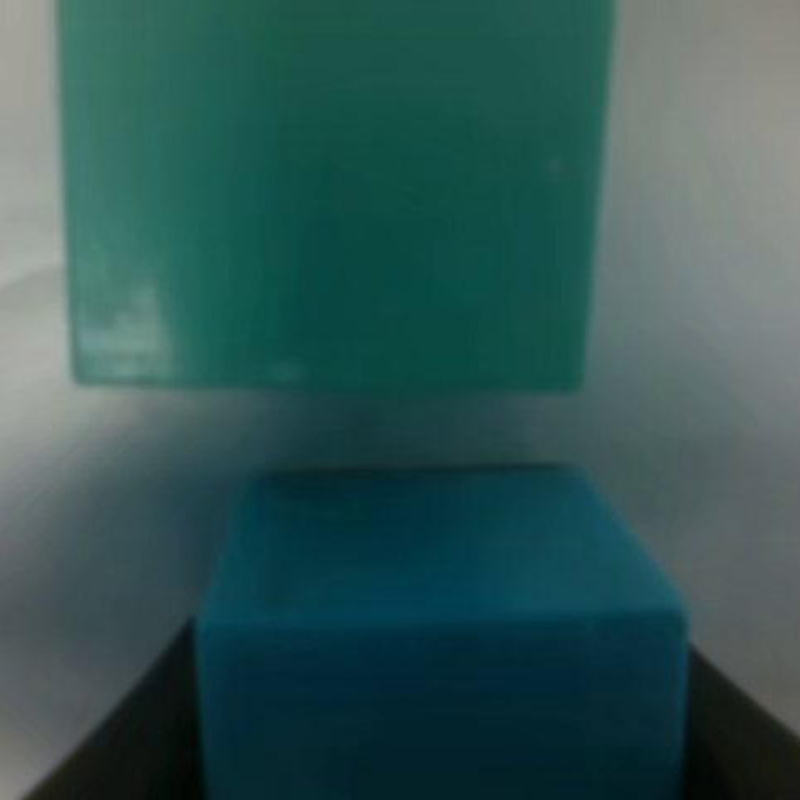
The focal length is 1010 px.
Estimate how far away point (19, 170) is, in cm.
11.3
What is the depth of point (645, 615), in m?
0.09
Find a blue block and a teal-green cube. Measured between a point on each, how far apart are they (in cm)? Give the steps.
Blue block: pixel (417, 634), depth ≈ 9.2 cm
Teal-green cube: pixel (325, 192), depth ≈ 8.6 cm
Difference across the image ≈ 4.0 cm
Depth difference = 9.2 − 8.6 = 0.6 cm
Straight-line distance = √(difference across the image² + depth difference²) = √(4.0² + 0.6²) = 4.0 cm
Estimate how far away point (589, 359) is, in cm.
12.6
